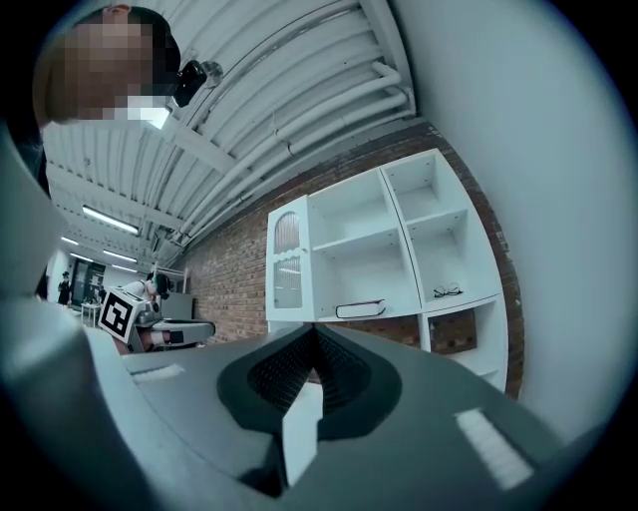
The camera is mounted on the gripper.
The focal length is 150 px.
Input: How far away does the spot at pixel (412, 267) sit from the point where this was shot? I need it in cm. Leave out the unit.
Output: 47.2
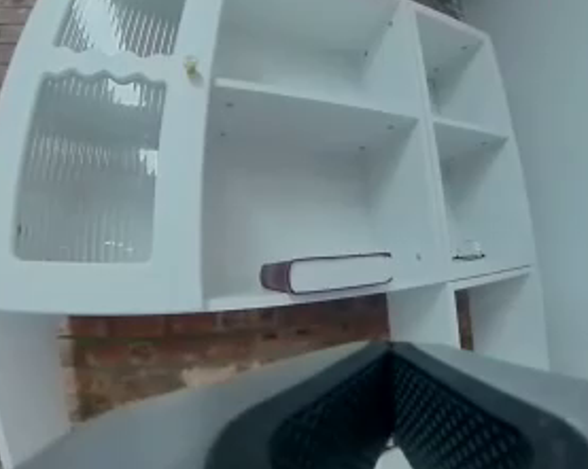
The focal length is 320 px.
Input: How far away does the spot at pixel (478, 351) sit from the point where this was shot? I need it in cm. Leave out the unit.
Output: 76.6
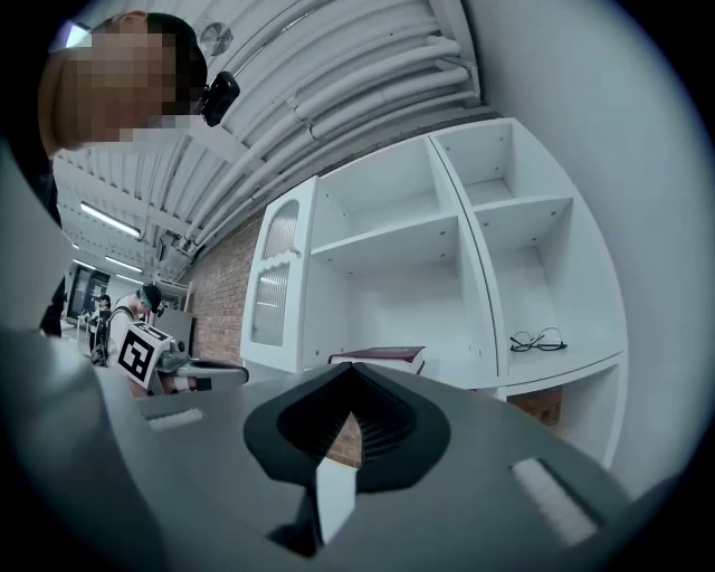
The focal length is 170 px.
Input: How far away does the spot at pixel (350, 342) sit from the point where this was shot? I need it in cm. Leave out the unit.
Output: 58.5
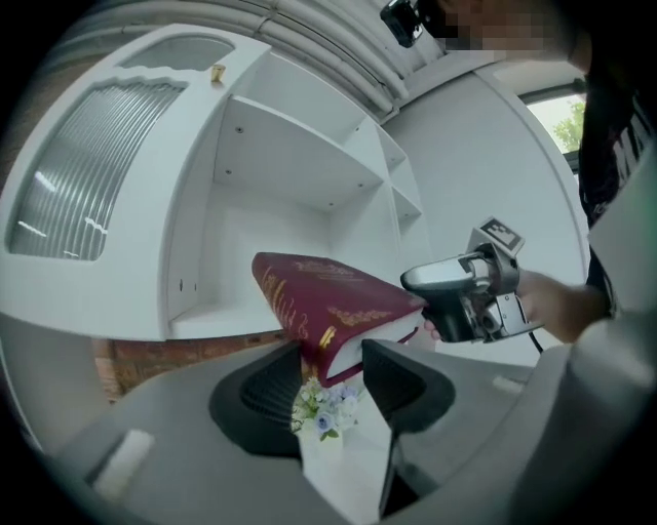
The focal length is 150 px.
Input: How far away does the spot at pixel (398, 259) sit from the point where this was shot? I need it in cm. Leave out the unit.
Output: 34.6
